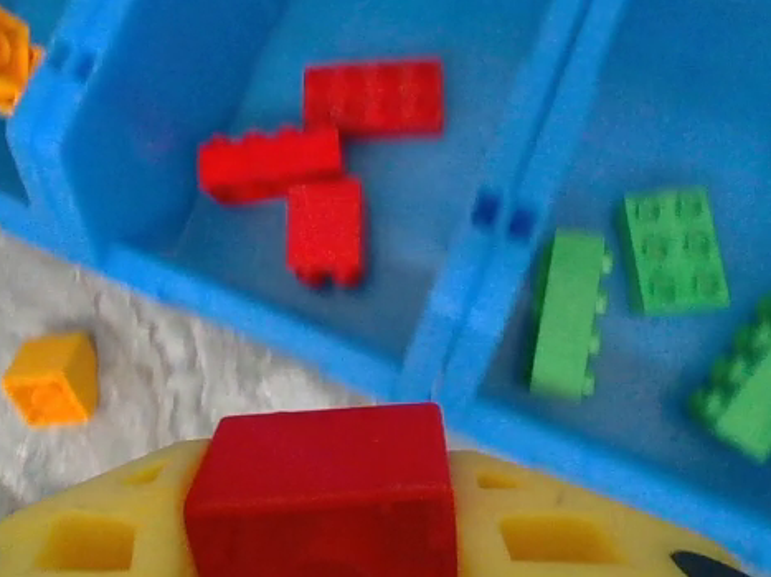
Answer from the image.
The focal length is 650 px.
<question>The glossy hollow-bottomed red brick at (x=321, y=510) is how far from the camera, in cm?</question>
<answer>About 6.6 cm from the camera.</answer>
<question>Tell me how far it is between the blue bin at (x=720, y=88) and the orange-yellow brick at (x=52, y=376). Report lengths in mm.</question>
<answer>It's about 325 mm.</answer>
